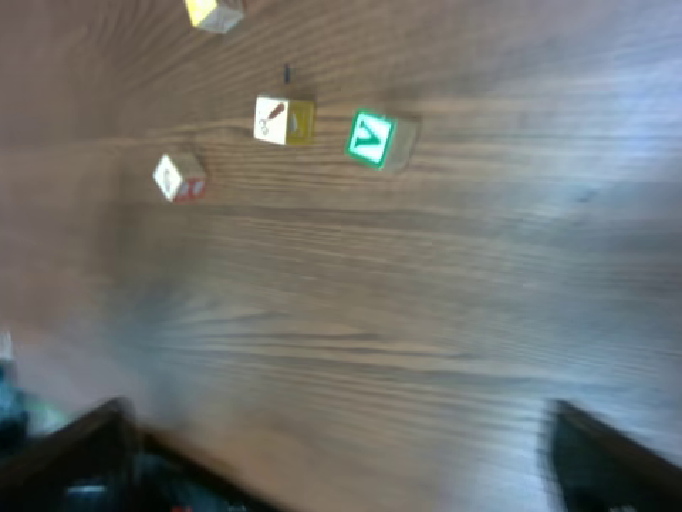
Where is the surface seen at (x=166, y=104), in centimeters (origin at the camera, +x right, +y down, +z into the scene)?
(-16.6, -14.4, 43.6)

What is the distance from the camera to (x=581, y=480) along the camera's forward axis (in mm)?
81

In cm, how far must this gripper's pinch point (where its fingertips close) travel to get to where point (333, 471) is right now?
33.3

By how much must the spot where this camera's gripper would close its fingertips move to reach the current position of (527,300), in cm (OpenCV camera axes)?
(11.0, -0.8, 17.5)

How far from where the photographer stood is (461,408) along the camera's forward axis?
0.31 metres

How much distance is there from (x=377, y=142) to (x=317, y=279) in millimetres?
129

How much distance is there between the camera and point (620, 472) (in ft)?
0.23

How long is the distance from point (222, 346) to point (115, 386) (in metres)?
0.25

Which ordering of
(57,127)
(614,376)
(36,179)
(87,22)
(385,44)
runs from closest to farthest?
(614,376) → (385,44) → (87,22) → (57,127) → (36,179)

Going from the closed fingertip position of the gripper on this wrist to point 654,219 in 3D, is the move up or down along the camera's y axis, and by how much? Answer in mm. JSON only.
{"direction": "up", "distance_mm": 52}

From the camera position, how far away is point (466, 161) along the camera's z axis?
0.908ft

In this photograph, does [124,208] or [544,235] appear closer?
[544,235]

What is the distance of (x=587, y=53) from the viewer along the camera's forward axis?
0.23 metres

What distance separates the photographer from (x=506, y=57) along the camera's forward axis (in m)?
0.25

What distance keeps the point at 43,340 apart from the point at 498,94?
769 mm

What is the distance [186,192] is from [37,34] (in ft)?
1.17

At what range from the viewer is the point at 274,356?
409 millimetres

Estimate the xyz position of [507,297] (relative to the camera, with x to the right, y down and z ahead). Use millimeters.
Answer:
(100, 25, 277)

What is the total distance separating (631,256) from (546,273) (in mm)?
43

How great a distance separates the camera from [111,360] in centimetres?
59.9

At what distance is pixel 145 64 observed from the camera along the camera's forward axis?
445 mm

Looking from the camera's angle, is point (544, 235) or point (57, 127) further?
point (57, 127)

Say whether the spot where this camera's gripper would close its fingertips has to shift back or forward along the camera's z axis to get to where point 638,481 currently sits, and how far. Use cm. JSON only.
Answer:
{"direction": "back", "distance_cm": 2.9}

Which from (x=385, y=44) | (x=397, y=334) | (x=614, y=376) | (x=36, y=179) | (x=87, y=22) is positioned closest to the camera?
(x=614, y=376)

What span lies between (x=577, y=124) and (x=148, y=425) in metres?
0.56

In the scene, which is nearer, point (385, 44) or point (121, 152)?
point (385, 44)

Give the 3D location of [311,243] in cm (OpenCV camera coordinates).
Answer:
(-2.3, -0.9, 36.0)
